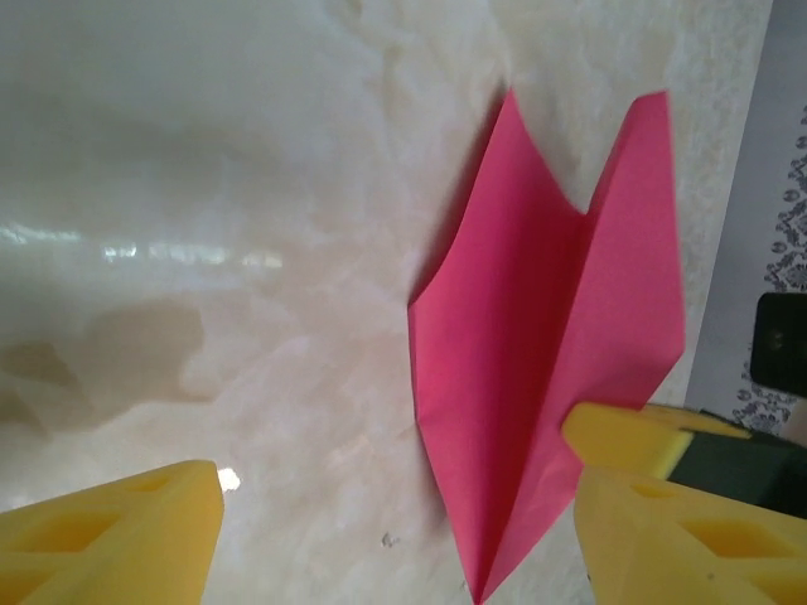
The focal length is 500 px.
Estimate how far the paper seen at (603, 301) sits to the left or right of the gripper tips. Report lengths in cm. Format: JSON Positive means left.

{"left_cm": -6.8}

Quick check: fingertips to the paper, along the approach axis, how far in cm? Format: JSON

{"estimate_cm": 8.1}

